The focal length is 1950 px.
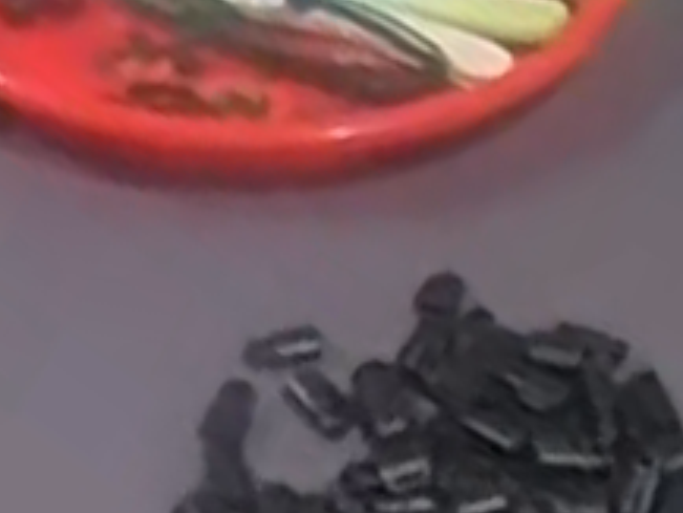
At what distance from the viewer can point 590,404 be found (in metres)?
0.528

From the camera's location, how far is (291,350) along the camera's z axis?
549mm

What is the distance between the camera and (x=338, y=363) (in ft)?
1.793

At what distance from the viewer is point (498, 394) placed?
0.528 metres

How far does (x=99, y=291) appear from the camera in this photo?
0.557m

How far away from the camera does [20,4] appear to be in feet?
2.209

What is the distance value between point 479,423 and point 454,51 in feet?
0.563

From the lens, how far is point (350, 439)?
1.714 ft

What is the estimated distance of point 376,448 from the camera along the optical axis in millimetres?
516

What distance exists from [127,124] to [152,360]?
8.9 centimetres

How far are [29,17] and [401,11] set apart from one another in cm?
12.8

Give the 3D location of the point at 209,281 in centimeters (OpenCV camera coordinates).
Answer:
(-3.8, 0.7, 56.3)

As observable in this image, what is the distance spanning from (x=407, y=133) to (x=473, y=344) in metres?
0.102

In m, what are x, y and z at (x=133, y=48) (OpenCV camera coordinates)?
(-0.071, -0.071, 0.659)

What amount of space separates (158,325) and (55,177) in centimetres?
7.3

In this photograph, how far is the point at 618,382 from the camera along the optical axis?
1.776ft

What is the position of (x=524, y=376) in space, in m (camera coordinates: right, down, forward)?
(0.049, 0.032, 0.532)
